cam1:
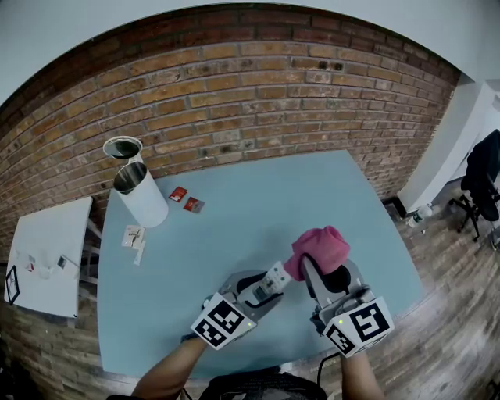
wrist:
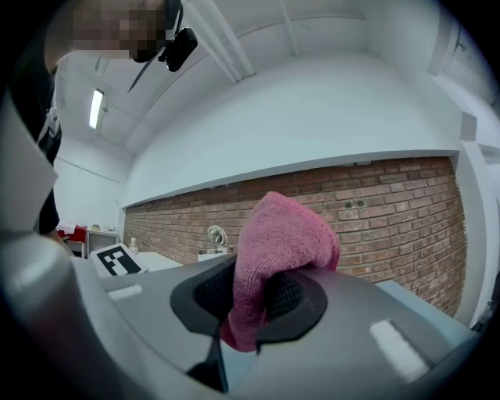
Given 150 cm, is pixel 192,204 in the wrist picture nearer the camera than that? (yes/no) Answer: yes
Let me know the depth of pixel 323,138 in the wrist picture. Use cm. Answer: 54.4 cm
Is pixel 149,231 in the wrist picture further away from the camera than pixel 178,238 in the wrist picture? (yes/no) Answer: yes
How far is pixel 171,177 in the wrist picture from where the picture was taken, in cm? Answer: 108.5 cm
